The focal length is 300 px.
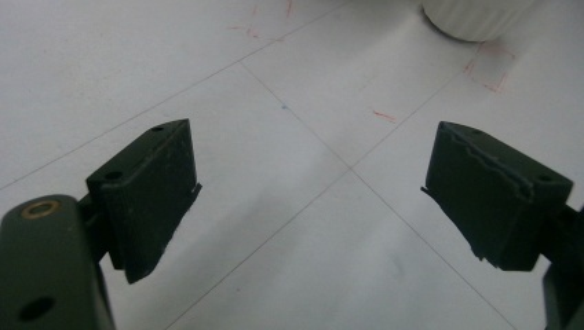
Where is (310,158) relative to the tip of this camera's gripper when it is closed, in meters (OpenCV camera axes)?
(0.005, 0.001, 0.047)

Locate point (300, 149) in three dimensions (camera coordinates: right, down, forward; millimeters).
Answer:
(5, -8, 157)

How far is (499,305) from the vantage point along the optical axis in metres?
0.131

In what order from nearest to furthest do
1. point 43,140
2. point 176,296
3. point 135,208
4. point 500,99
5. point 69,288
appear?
point 69,288 < point 135,208 < point 176,296 < point 43,140 < point 500,99

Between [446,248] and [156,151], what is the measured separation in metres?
0.133

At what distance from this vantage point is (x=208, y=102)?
16.4 centimetres

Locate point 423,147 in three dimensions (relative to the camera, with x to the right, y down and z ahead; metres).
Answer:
(0.073, -0.010, 0.166)

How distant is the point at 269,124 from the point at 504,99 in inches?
5.98

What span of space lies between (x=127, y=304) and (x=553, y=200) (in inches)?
5.44

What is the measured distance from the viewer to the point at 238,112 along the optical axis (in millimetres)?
163

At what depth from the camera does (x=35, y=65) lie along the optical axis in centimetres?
16.1

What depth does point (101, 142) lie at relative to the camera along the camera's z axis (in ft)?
0.478

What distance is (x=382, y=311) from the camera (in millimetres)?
125

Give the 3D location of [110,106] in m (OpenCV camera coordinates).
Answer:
(-0.095, -0.031, 0.155)

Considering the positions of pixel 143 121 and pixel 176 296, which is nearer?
pixel 176 296

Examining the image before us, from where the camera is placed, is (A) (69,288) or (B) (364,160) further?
(B) (364,160)

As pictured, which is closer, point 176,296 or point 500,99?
point 176,296

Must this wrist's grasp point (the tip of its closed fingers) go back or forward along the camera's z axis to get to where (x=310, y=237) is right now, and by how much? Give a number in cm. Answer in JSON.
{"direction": "forward", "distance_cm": 2.9}

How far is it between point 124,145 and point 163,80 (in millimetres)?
44

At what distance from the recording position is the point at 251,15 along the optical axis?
0.651 feet

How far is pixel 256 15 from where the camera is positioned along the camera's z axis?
0.654 ft

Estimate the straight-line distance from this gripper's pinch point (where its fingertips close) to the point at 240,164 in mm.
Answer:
51

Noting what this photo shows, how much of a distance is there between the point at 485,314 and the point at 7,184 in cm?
21.7

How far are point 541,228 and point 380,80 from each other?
14.0 cm

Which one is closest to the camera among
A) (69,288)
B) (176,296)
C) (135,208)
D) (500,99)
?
(69,288)

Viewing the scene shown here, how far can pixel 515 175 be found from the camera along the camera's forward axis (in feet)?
0.204

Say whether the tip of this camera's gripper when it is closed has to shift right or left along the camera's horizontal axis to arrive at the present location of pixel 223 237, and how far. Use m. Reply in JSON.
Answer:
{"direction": "left", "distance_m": 0.035}
